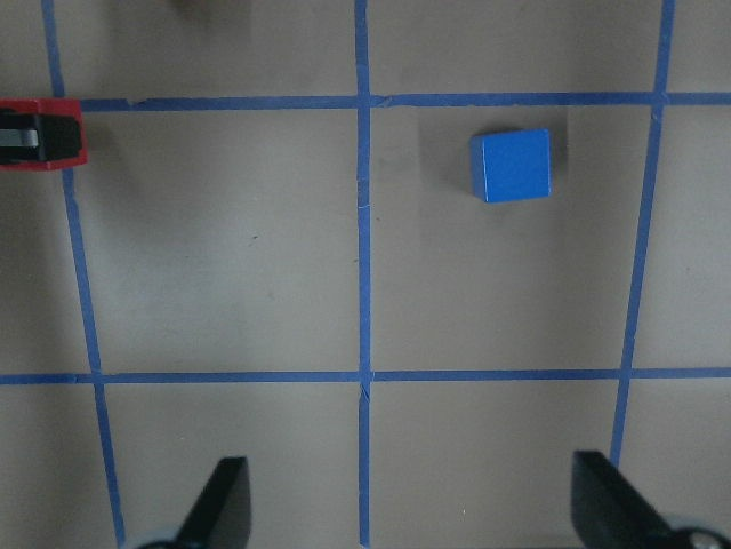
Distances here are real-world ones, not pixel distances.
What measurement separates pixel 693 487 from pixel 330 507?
13.97 inches

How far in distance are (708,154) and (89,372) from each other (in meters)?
0.566

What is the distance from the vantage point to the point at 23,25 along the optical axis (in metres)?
0.410

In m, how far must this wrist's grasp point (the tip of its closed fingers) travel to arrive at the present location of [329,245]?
0.307

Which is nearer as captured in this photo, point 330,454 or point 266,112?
point 266,112

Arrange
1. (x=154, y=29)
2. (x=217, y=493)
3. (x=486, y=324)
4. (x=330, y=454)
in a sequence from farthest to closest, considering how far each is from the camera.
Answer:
(x=330, y=454), (x=486, y=324), (x=154, y=29), (x=217, y=493)

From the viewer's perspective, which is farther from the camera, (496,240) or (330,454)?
(330,454)

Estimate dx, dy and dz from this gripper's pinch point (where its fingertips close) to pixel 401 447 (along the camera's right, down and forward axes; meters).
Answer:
(0.021, 0.105, 0.343)

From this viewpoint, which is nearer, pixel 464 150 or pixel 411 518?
pixel 464 150

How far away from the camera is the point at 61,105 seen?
38.1 centimetres

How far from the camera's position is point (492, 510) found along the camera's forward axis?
521 mm

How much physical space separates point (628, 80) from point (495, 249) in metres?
0.168

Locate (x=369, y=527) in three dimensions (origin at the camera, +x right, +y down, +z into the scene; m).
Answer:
(0.003, 0.250, 0.527)

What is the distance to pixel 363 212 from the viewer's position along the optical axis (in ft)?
1.459

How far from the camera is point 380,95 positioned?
0.421 m

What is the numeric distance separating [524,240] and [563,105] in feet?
0.367

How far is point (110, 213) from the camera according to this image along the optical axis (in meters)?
0.446

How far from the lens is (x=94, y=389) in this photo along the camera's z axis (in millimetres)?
486

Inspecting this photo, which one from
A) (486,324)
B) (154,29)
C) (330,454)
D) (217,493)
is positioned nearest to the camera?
(217,493)

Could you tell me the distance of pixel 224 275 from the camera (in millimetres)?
459

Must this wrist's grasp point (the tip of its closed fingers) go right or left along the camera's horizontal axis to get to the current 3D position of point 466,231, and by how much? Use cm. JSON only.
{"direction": "right", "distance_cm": 7.2}

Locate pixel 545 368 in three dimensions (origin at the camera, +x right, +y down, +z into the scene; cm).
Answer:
(16.2, 8.4, 48.2)

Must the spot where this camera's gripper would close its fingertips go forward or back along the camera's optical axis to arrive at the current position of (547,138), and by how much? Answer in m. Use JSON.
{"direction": "forward", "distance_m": 0.220}

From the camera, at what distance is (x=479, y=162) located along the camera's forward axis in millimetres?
400

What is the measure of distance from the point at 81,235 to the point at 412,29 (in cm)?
32.1

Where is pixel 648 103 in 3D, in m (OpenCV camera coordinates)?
(0.225, -0.138, 0.422)

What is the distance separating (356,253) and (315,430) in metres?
0.175
